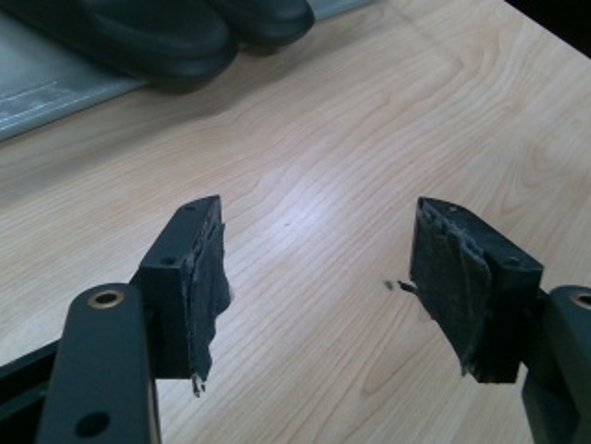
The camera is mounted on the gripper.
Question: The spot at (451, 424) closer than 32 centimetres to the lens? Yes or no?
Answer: Yes

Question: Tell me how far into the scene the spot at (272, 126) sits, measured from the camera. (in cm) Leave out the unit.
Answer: 28.7

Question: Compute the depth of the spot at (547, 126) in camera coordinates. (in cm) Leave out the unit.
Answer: 39.6

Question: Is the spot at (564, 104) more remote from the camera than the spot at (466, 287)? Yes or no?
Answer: Yes

